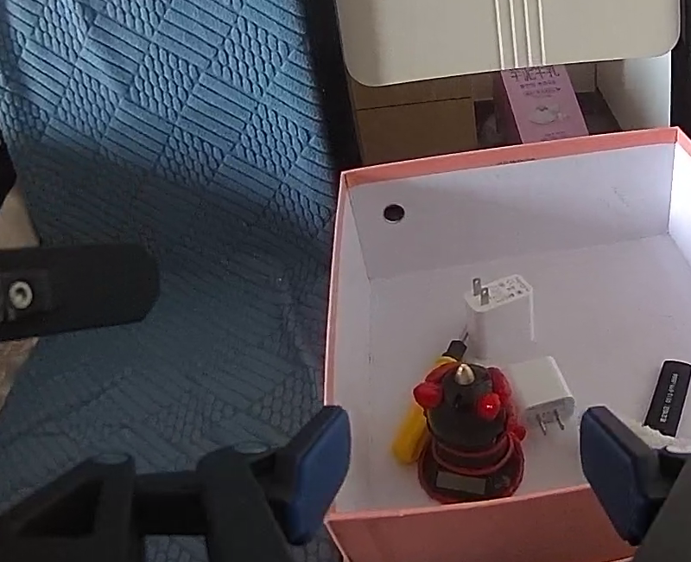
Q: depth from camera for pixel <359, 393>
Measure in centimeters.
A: about 46.3cm
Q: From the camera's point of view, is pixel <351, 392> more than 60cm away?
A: no
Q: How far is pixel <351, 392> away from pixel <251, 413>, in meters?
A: about 0.121m
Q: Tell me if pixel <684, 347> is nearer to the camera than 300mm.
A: no
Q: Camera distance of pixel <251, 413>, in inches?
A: about 20.3in
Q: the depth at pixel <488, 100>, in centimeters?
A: about 151.5cm
